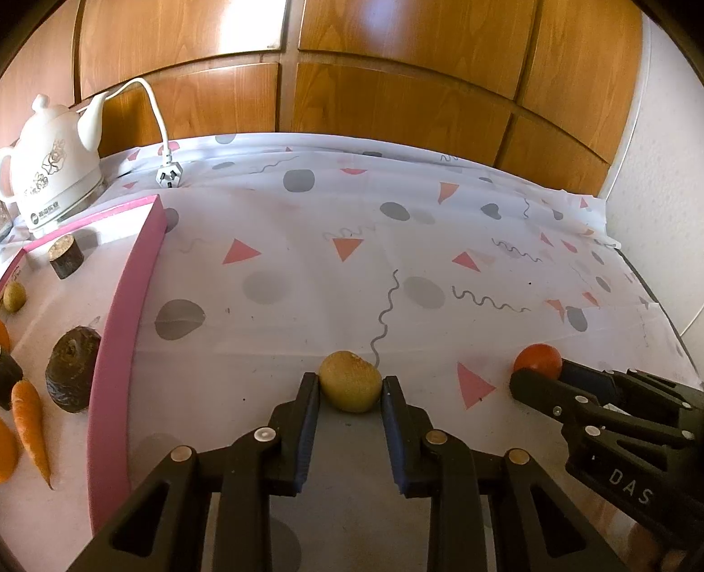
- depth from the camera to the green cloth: Not in view
